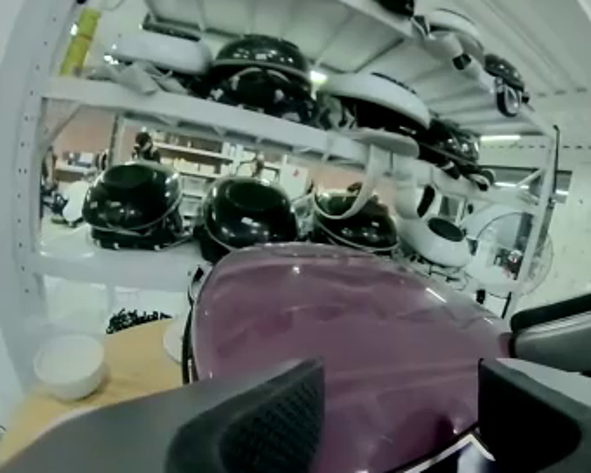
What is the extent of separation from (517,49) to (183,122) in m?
2.572

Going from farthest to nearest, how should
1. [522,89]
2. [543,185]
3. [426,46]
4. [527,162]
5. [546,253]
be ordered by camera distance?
[527,162], [546,253], [543,185], [522,89], [426,46]

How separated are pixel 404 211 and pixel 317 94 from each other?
0.497m

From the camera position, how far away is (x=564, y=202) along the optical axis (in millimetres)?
2616

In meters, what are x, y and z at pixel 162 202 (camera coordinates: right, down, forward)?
(-0.446, -0.108, 0.908)

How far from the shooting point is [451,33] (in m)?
0.564

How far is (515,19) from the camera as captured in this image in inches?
44.42

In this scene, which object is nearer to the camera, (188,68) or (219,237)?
(188,68)

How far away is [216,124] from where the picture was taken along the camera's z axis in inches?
25.04

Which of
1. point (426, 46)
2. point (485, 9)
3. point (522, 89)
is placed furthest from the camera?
point (485, 9)

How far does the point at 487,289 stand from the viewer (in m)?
0.931

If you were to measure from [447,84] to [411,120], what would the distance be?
0.493 m

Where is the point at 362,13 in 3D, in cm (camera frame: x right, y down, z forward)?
(13.5, -63.6, 60.2)

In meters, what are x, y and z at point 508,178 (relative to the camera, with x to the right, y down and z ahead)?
(4.256, -1.259, 4.100)

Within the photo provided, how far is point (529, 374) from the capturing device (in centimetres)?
5.0

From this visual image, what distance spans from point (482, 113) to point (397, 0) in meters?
0.812

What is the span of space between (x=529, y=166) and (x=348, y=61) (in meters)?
4.720

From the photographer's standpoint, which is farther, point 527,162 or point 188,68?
point 527,162

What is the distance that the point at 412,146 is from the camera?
0.693 metres

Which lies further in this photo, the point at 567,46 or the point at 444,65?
the point at 567,46

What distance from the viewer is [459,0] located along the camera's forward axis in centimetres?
126.0

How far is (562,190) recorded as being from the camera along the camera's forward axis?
9.148ft

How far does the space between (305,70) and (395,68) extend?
50.0cm
